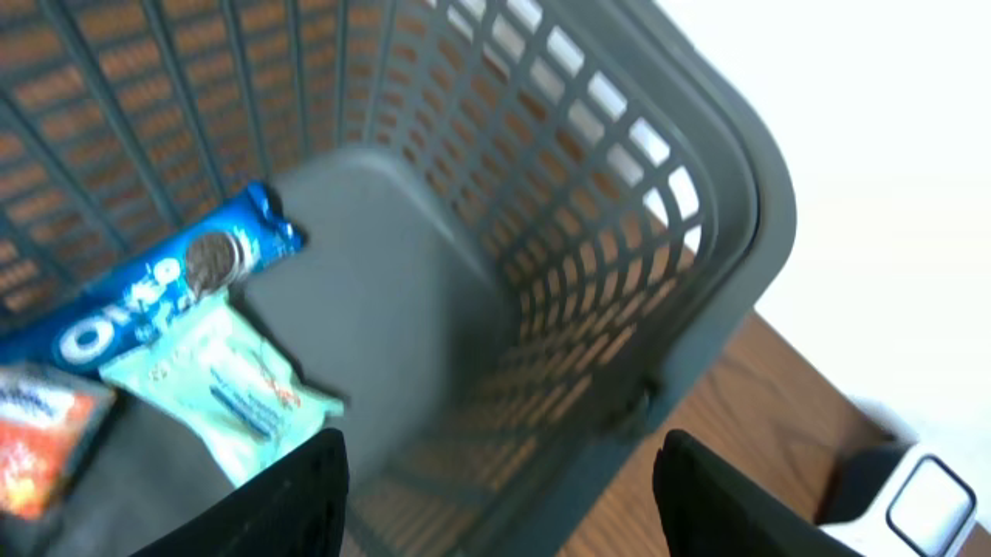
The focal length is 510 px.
Increasing the gripper's distance from the small orange packet seen at 53,403 requires a lateral move to the right.
Best lateral move for the gripper to clear the blue biscuit packet seen at 126,308: right.
Vertical direction in the photo, the blue biscuit packet seen at 126,308 to the small orange packet seen at 53,403: down.
